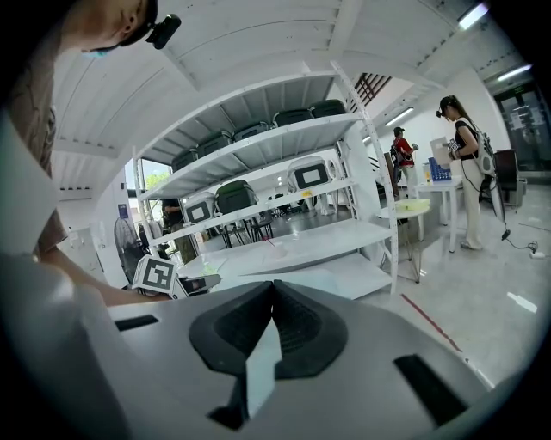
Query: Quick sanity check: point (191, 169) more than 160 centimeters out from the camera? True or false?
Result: false
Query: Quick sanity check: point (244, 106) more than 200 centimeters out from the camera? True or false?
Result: false
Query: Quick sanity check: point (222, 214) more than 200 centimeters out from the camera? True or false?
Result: false
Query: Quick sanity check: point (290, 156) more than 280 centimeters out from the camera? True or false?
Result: false
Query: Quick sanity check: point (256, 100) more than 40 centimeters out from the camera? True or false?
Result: true
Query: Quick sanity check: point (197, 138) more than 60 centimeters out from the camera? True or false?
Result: true
